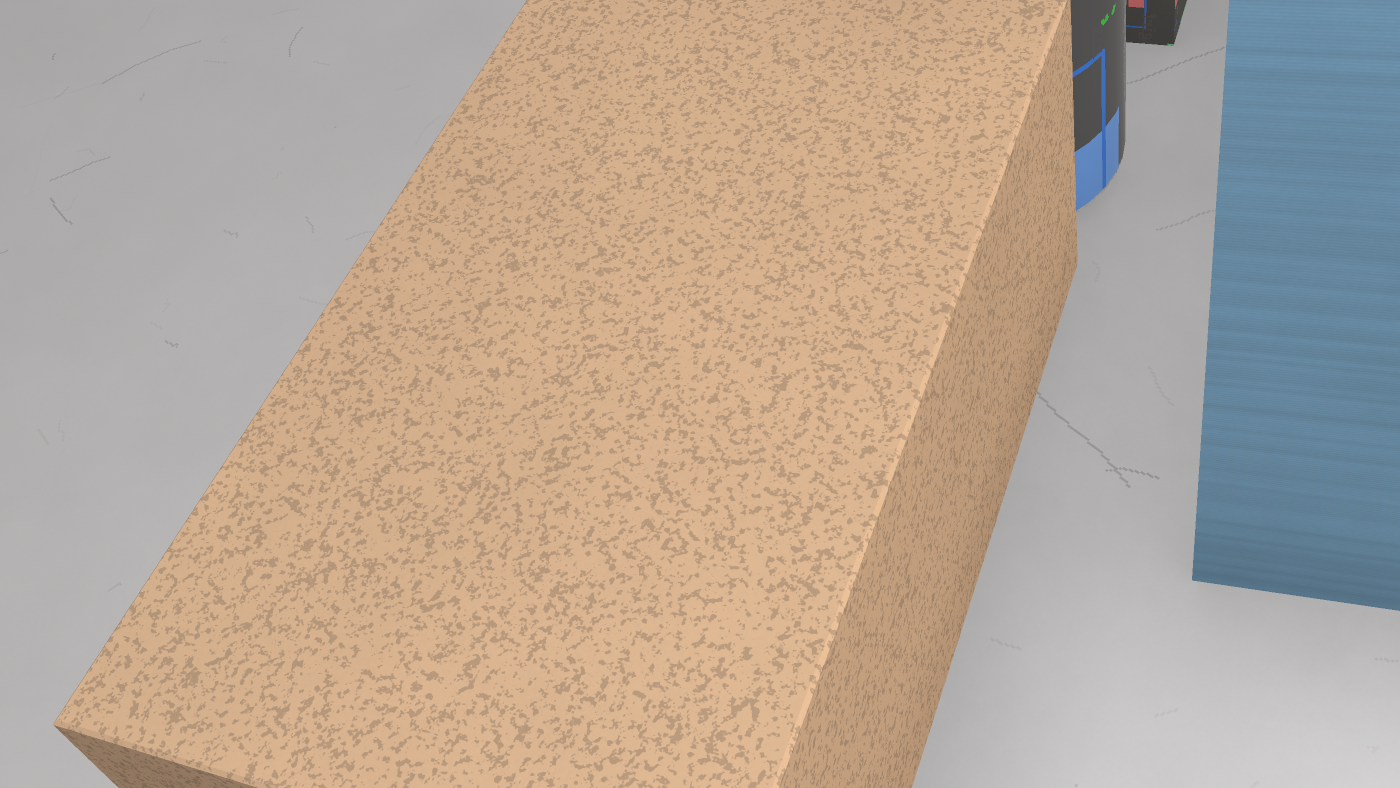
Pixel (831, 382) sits 301 mm from the camera.
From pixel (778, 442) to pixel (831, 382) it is 16 mm.
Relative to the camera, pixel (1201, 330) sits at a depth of 406 mm.
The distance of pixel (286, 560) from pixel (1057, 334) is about 208 mm.
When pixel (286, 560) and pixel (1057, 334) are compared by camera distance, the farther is pixel (1057, 334).
